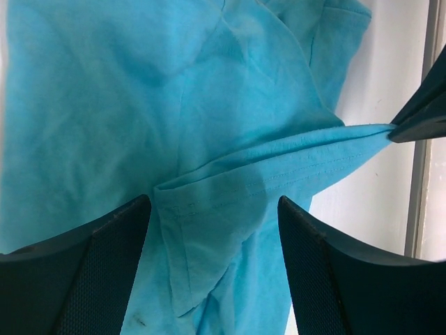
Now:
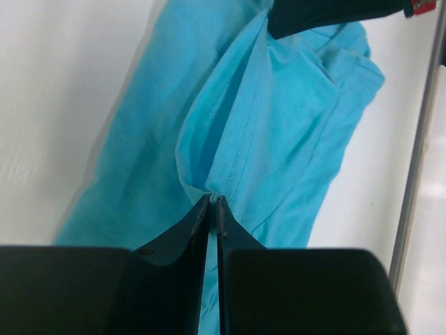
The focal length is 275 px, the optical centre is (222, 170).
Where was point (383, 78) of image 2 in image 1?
[369, 15]
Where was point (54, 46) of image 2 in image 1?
out of view
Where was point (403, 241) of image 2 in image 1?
[419, 204]
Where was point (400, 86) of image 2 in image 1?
[394, 17]
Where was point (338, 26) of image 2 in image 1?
out of view
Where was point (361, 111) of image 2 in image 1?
[344, 71]
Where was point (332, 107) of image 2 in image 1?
[303, 80]
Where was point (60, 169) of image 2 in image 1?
out of view
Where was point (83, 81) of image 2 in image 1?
out of view
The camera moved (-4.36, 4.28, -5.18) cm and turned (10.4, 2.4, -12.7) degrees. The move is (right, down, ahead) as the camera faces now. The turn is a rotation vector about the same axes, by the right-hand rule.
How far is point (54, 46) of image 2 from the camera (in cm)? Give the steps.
In image 1: out of view, so can't triangulate
Depth ≈ 16.6 cm
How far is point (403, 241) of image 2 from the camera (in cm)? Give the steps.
In image 1: (419, 204)
Lens distortion: small
Without the rotation = (419, 204) rotated by (-10.4, -2.4, 12.7) degrees = (394, 298)
Parallax in y = 298 − 241 = 57 px
Pixels from centre = 298 − 170 = 128 px
Depth = (focal length × move down − pixels from centre × move ahead) / parallax = (275 × 4.28 − 128 × (-5.18)) / 57 = (1177 − (-663.04)) / 57 = 1840.04 / 57 = 32.3 cm
